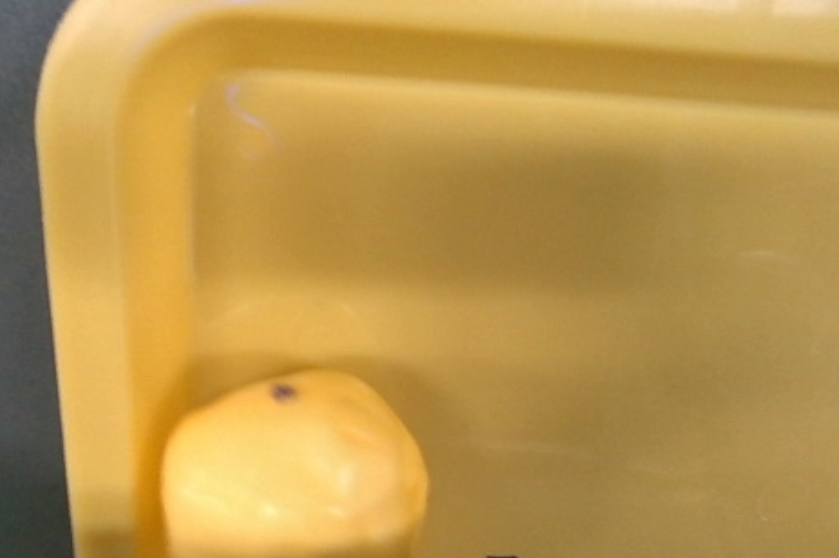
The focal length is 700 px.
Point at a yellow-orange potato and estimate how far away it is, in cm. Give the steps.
Location: (295, 524)
Edge pixels: (167, 553), (413, 553)
Size in pixels = 413 - 167 = 246 px
True size ≈ 5.3 cm
Distance = focal length * true size / size in pixels = 700 * 5.3 / 246 = 15.1 cm
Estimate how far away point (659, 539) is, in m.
0.205
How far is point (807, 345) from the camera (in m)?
0.184
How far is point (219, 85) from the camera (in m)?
0.147
